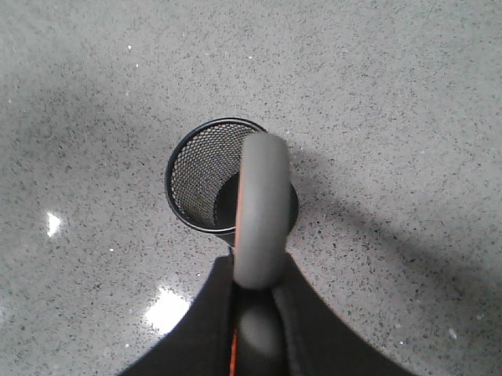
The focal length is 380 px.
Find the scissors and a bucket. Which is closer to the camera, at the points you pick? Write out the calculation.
Scissors: pixel (261, 216), depth ≈ 8.4 cm
Bucket: pixel (228, 176), depth ≈ 37.2 cm
Comparison: 8.4 < 37.2
Closer to the camera: scissors
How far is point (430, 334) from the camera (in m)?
0.292
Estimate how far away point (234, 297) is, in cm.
9.4
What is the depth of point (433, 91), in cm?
36.1
